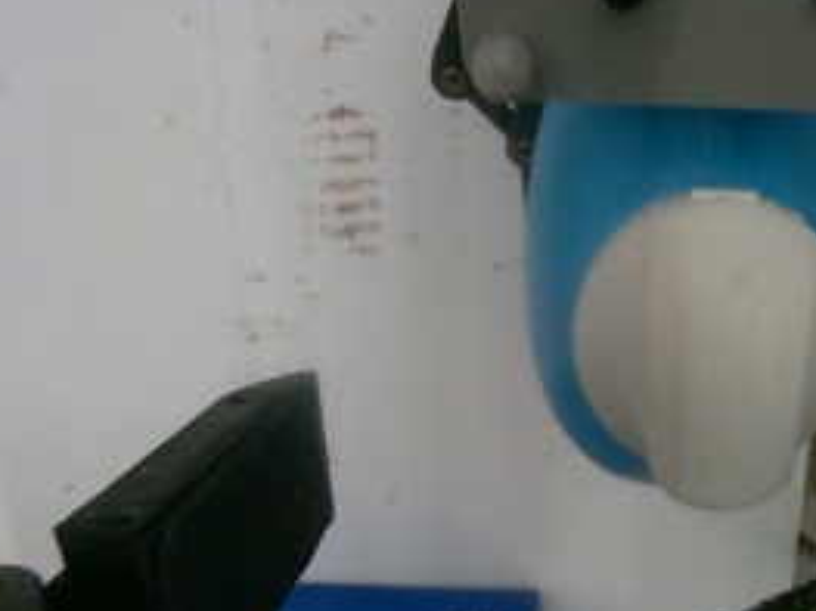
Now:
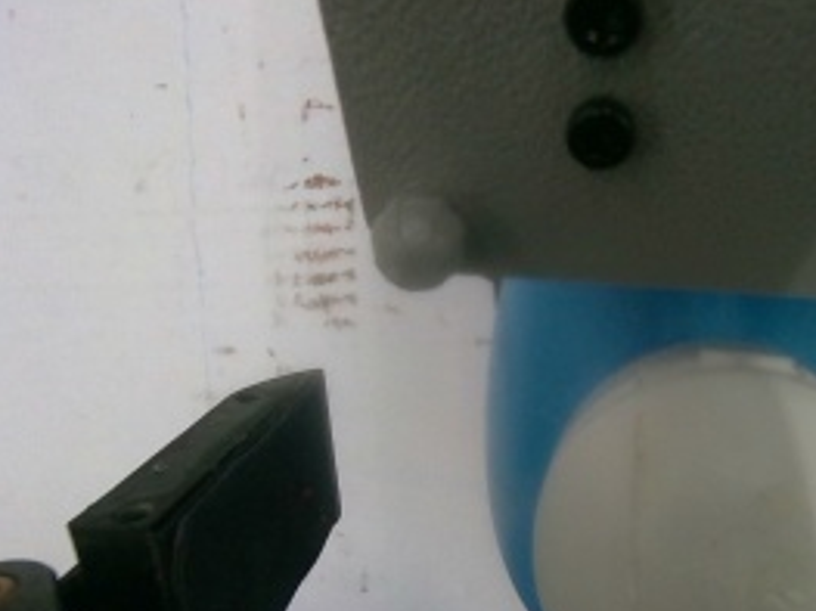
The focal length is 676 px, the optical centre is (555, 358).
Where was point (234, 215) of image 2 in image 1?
[261, 147]
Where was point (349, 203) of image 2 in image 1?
[370, 133]
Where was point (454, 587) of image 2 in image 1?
[477, 501]
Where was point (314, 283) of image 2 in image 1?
[340, 212]
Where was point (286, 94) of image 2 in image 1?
[308, 27]
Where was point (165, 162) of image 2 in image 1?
[193, 96]
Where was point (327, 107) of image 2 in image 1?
[348, 39]
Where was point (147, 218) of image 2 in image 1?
[178, 151]
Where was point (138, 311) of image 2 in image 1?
[172, 242]
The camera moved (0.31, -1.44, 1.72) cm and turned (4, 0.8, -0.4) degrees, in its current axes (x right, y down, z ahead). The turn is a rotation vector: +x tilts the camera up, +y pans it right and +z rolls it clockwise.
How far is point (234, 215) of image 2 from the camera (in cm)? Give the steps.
Match in image 1: (261, 147)
Lens distortion: small
With the camera's turn undone = (261, 147) rotated by (-4, -0.8, 0.4) degrees = (257, 195)
Shift in x = 257 - 234 = 23 px
Pixels from centre = 257 - 555 = -298 px
Depth = (focal length × move right - pixels from centre × move ahead) / shift = (676 × 0.31 - (-298) × 1.72) / 23 = (209.56 - (-512.56)) / 23 = 722.12 / 23 = 31.4 cm
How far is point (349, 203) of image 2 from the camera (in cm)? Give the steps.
Match in image 1: (370, 133)
Lens distortion: small
With the camera's turn undone = (370, 133) rotated by (-4, -0.8, 0.4) degrees = (365, 182)
Shift in y = 182 - 203 = -21 px
Pixels from centre = 182 - 358 = -176 px
Depth = (focal length × move down - pixels from centre × move ahead) / shift = (676 × (-1.44) - (-176) × 1.72) / (-21) = (-973.44 - (-302.72)) / (-21) = -670.72 / (-21) = 31.9 cm
